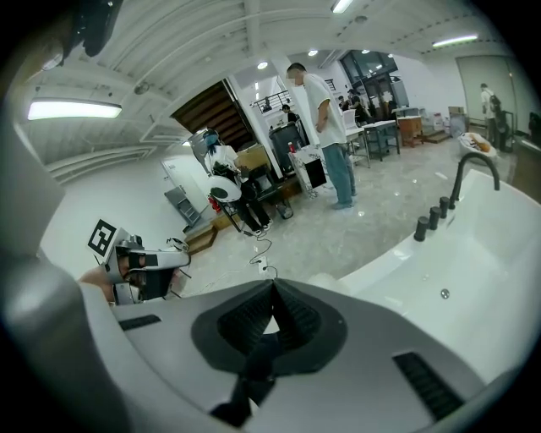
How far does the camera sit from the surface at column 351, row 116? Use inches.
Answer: 81.8 in.
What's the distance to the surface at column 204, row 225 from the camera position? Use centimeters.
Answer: 282.5 cm.
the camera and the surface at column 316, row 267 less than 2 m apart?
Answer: Yes.
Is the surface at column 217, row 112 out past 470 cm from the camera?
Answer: No.
